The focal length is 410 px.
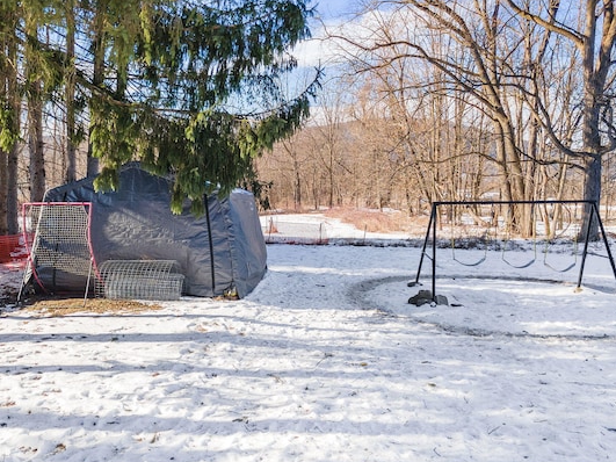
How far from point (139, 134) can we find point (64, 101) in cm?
115

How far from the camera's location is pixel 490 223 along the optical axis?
744 inches

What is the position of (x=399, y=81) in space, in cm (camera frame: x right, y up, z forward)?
(439, 720, 2000)

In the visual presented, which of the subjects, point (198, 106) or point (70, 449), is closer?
point (70, 449)

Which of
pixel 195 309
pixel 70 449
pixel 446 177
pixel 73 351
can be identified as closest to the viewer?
pixel 70 449

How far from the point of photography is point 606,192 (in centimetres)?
2930

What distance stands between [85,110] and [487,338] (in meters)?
5.72

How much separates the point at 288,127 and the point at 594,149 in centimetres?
1333

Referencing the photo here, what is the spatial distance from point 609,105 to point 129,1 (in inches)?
561

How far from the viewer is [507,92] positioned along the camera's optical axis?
1869 cm

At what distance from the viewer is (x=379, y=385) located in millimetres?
3781

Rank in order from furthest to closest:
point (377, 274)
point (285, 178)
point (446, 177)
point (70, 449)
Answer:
point (285, 178) → point (446, 177) → point (377, 274) → point (70, 449)

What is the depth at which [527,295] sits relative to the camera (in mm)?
7702

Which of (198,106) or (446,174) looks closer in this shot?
(198,106)

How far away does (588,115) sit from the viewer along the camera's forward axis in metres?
13.8

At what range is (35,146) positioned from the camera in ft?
34.1

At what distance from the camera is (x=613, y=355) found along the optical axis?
15.5 feet

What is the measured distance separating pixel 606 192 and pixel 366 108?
18885mm

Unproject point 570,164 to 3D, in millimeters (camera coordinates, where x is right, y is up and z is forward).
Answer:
(8272, 2114, 13391)

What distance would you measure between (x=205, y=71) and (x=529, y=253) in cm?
1133

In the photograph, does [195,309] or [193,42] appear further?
[195,309]

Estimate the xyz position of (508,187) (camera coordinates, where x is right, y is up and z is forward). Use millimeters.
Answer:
(8129, 1773, 17076)

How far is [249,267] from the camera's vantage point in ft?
24.7
